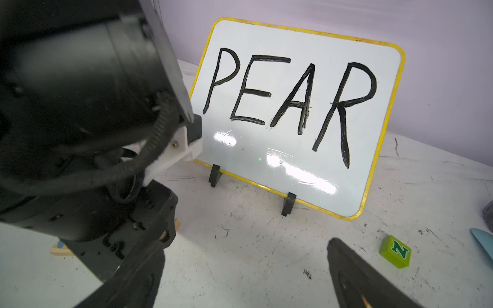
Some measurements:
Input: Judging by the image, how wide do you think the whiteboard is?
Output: Approximately 34.9 centimeters
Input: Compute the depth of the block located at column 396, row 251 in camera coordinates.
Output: Approximately 25.6 centimeters
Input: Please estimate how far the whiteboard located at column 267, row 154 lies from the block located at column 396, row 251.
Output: Approximately 23.3 centimeters
